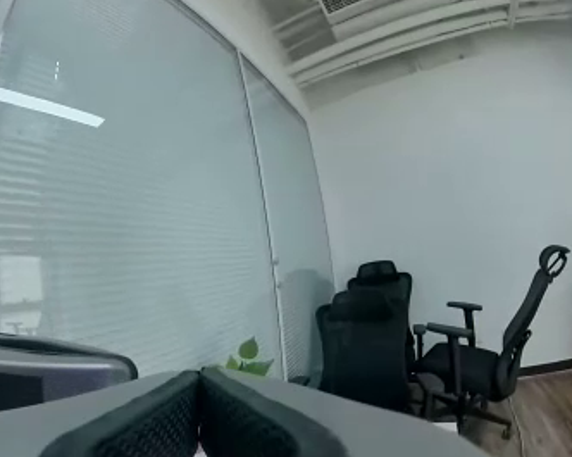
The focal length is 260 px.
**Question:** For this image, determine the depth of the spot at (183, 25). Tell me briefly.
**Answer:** About 89.8 cm.

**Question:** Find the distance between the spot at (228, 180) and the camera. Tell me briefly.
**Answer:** Close to 97.0 cm.

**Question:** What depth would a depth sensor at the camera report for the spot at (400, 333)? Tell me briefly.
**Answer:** Around 134.7 cm.

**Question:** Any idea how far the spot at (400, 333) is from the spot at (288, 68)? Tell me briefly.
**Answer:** About 210.3 cm, straight-line.

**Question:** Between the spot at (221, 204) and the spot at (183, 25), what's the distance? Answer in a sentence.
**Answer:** I get 81.2 cm.

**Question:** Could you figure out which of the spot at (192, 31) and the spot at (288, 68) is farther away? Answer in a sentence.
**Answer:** That's the spot at (288, 68).

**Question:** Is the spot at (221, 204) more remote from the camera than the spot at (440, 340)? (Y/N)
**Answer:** N

